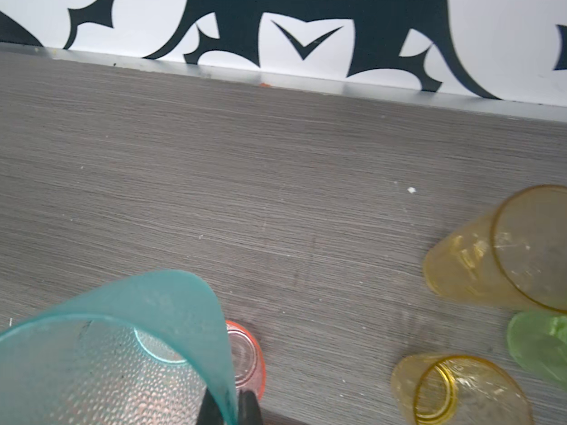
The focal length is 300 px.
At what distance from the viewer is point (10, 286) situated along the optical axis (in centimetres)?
35.9

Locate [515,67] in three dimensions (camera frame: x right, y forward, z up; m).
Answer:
(0.246, 0.373, 0.145)

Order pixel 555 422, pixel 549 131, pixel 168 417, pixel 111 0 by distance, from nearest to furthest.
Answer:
pixel 168 417 → pixel 555 422 → pixel 111 0 → pixel 549 131

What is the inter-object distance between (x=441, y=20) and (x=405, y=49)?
0.042 m

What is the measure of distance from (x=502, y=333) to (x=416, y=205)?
153 mm

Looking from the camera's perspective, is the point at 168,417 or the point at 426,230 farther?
the point at 426,230

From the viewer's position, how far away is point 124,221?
38.2 cm

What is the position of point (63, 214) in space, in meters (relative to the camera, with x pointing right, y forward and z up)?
(-0.305, 0.385, -0.003)

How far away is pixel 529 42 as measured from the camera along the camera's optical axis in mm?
347

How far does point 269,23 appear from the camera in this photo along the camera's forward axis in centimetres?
37.3

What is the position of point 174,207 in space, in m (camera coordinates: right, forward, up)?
(-0.146, 0.387, 0.006)

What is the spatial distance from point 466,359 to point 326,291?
0.464ft

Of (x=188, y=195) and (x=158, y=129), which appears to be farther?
(x=158, y=129)

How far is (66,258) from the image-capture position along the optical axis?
1.210ft

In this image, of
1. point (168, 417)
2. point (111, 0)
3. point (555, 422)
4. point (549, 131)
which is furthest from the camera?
point (549, 131)

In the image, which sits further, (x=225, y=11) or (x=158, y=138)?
(x=158, y=138)

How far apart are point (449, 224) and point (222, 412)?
372mm

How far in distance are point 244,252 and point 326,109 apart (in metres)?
0.211

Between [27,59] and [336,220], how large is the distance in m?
0.544

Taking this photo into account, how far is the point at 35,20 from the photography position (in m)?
0.424

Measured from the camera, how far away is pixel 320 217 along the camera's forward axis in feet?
1.255

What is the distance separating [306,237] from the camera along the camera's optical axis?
376 millimetres

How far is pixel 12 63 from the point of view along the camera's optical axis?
1.495 ft
